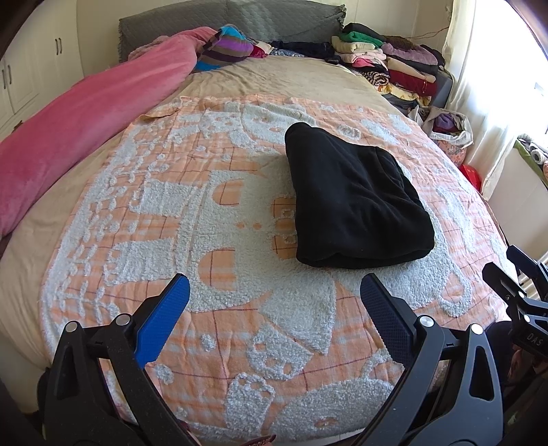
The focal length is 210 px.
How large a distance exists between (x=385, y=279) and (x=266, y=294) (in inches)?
5.95

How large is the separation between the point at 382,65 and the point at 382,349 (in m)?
1.801

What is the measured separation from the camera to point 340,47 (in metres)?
1.284

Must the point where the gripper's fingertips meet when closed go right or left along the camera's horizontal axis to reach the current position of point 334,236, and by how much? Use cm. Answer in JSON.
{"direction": "right", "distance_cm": 6.2}

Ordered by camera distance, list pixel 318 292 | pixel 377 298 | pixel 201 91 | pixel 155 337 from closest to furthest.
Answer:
pixel 155 337, pixel 377 298, pixel 318 292, pixel 201 91

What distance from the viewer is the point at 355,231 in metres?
0.216

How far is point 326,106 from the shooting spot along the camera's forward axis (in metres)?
0.595

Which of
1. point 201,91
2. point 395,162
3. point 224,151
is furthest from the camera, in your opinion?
point 201,91

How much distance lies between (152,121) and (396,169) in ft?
1.931

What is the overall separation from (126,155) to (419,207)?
54.3cm

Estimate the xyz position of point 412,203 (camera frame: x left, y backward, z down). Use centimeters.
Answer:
(-17.9, -22.9, -2.0)

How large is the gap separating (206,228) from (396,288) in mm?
261

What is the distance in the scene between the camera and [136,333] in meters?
0.060

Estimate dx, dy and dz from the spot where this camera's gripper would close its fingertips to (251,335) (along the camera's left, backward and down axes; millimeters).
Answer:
(22, -58, 82)

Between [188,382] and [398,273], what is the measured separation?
0.280 m

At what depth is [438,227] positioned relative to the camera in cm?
29.3

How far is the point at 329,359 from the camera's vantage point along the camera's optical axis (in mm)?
175

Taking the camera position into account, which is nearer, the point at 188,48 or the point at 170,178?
the point at 170,178

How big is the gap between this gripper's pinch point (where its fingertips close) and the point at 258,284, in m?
0.101

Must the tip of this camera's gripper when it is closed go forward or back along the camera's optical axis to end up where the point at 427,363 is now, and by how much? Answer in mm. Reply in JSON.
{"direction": "back", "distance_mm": 89}

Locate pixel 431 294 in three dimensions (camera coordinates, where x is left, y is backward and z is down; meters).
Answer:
(-0.221, -0.221, 0.105)

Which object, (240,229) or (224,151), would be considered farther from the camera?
(224,151)

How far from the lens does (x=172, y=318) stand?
8.8 centimetres

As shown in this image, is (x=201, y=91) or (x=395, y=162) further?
(x=201, y=91)

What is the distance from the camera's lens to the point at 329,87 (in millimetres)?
773

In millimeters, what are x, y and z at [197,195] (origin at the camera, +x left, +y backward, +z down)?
(114, -304, -36)

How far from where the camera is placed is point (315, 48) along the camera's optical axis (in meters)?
1.321
